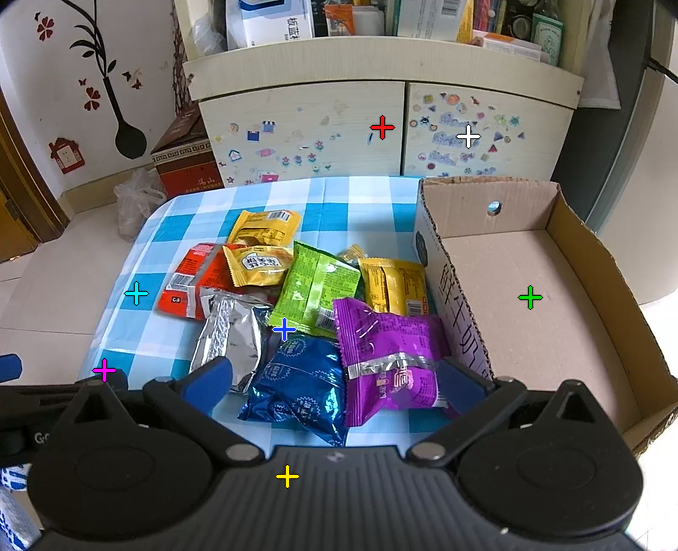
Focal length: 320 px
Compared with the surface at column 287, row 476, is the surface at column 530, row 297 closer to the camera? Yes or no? no
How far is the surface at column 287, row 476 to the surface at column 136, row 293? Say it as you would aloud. thirty-eight centimetres
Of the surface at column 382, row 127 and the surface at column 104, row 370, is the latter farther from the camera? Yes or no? no
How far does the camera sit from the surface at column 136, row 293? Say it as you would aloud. thirty-four centimetres
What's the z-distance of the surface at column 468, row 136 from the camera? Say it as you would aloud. thirty-eight centimetres
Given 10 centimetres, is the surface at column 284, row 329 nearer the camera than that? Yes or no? no
